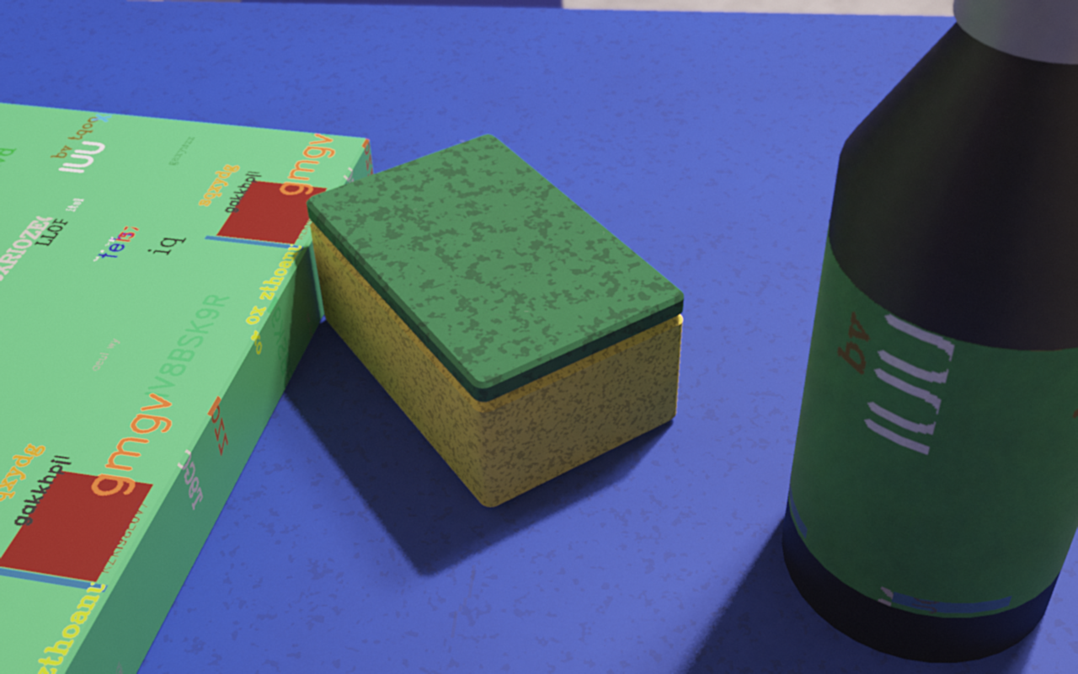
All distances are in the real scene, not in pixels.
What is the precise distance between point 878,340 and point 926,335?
1.0 centimetres

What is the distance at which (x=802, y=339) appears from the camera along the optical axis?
0.344m

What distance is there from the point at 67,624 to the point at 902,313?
162mm

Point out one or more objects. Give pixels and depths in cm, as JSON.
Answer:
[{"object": "sponge", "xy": [497, 314], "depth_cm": 29.1}]

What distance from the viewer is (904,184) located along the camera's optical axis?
0.211m

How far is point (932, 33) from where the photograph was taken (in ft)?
1.544

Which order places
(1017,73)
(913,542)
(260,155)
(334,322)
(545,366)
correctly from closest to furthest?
(1017,73), (913,542), (545,366), (334,322), (260,155)

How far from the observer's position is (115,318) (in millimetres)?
314

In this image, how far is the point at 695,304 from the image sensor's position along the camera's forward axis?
0.356 m

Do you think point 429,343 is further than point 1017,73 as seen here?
Yes

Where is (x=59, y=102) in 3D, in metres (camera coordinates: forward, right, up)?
(0.445, -0.163, 0.080)

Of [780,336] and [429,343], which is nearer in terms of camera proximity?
[429,343]

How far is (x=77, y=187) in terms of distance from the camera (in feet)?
1.174

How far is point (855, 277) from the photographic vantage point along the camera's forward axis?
0.737ft

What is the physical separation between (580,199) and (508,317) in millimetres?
113

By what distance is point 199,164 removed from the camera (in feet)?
1.199

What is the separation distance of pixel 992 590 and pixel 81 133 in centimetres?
27.6

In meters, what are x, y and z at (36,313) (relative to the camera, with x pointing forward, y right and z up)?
(0.316, -0.121, 0.006)
